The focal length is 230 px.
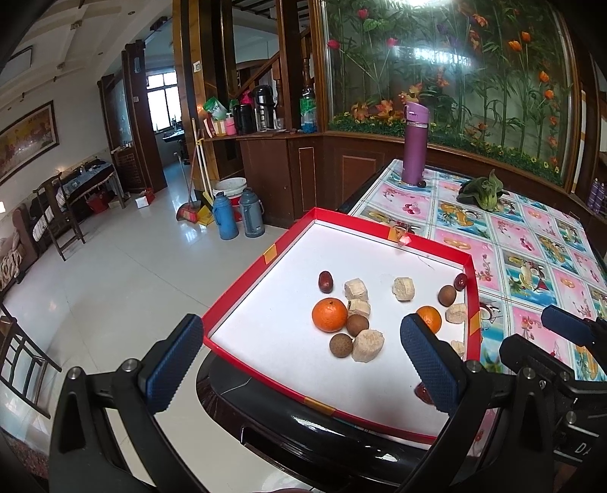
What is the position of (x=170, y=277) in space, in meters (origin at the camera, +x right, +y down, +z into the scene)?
(-0.891, 0.186, 1.412)

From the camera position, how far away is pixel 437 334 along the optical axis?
0.685 feet

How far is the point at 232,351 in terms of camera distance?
0.205m

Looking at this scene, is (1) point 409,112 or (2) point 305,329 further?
(1) point 409,112

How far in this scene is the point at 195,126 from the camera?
5.393 ft

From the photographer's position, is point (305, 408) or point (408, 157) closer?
point (305, 408)

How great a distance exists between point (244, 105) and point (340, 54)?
74.4cm

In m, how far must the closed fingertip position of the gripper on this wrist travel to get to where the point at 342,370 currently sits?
0.100

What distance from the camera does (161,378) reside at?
0.201ft

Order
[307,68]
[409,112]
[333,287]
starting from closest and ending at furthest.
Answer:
1. [333,287]
2. [409,112]
3. [307,68]

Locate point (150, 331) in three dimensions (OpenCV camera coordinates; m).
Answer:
(-0.846, 0.455, 1.052)

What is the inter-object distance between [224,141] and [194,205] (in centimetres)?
67.9

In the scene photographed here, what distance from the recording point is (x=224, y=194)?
1.666 metres

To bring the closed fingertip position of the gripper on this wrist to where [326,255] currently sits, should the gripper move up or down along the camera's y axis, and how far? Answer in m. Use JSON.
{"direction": "up", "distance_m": 0.027}

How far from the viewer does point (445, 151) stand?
41.74 inches

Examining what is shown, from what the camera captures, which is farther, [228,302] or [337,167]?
[337,167]

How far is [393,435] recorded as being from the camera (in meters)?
0.125

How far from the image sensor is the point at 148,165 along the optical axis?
2.691m

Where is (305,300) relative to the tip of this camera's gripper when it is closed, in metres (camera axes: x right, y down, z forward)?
(0.005, 0.021, 0.125)

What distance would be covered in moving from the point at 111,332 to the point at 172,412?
0.709m

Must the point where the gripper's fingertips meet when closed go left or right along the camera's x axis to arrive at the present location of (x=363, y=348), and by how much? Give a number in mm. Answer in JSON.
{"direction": "right", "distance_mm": 52}

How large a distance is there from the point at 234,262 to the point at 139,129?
8.731ft

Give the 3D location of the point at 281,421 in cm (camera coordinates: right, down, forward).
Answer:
(-1.6, 14.3, 15.6)

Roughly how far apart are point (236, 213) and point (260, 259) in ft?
5.268

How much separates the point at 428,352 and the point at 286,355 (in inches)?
6.02

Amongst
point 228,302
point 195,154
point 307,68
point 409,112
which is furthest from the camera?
point 195,154

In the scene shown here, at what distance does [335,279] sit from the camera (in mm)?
281
